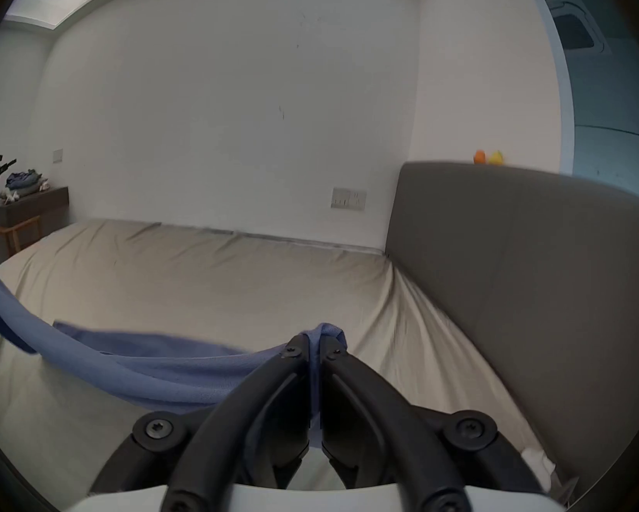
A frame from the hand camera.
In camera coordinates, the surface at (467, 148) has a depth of 0.650 m.
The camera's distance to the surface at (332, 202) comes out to 1.091 m.
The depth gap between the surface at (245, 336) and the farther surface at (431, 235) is 0.359 m.
